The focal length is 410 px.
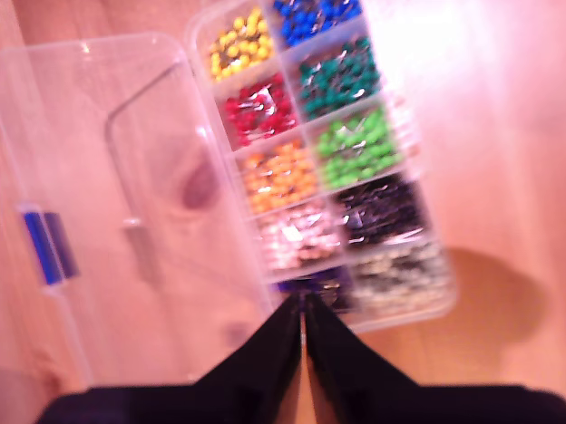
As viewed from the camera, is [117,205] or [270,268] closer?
[270,268]

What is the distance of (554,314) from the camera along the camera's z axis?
141mm

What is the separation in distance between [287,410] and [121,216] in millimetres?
126

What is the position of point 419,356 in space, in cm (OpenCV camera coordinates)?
(5.2, 5.5, 15.7)

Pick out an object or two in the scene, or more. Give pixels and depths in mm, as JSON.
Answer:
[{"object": "lid", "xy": [111, 203], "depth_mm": 192}]

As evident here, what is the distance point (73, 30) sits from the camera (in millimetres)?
187

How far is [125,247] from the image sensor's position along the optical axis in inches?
7.57

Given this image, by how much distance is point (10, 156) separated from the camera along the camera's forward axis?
8.16 inches

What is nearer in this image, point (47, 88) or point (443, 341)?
point (443, 341)

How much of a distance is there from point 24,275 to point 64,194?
0.174ft

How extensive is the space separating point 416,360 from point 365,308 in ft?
0.104

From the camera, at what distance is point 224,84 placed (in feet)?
0.511

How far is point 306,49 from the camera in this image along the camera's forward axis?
143 mm

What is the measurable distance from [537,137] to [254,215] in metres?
0.102

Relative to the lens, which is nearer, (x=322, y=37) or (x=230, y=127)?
(x=322, y=37)

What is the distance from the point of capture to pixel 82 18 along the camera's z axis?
0.185m

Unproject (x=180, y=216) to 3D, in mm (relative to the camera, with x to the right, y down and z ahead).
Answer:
(-45, 2, 181)

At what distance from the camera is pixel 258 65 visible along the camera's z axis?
5.87 inches
